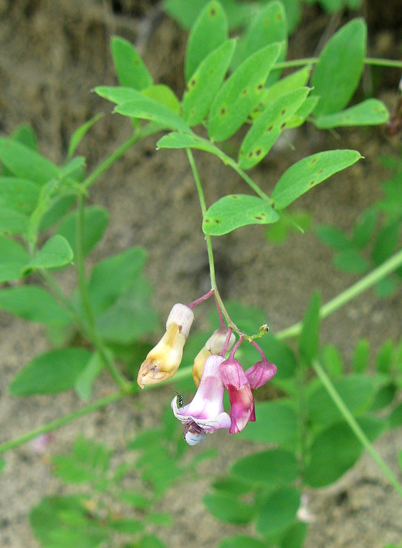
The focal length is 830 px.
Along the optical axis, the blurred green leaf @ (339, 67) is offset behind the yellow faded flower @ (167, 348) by 4.3 centimeters.
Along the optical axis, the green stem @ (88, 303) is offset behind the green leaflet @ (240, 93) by 4.2 centimeters.
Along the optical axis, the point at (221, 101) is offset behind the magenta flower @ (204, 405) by 2.5 centimeters.
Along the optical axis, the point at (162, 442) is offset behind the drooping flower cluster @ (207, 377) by 11.8 centimeters.
